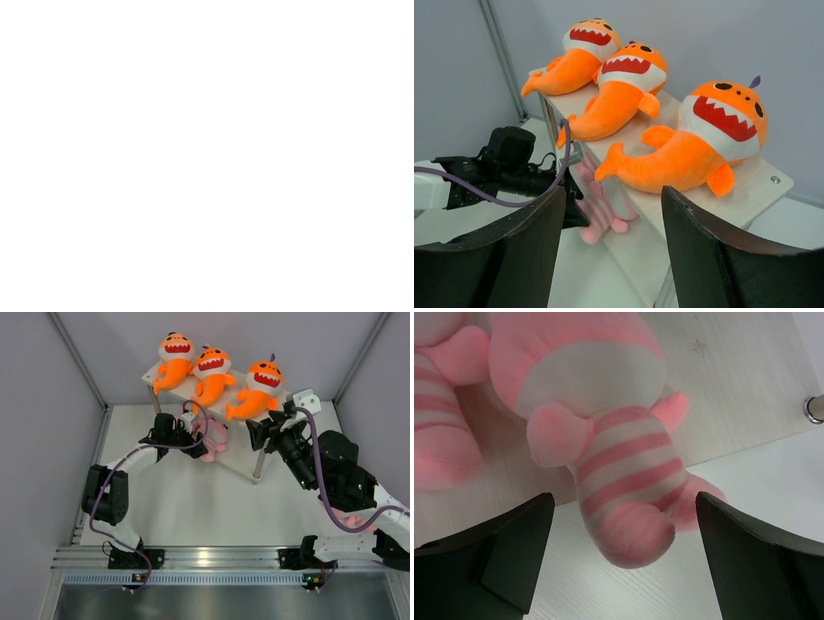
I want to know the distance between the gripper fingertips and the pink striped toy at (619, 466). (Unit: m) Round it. 0.02 metres
